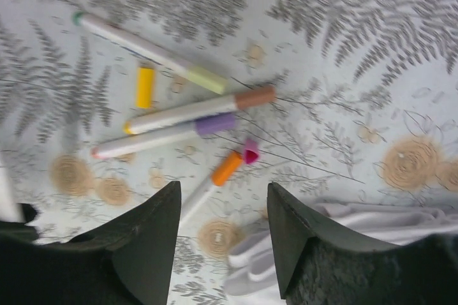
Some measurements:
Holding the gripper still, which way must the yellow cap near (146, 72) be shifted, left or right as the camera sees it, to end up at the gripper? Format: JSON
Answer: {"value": "right"}
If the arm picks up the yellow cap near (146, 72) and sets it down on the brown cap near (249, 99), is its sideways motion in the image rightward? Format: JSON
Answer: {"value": "yes"}
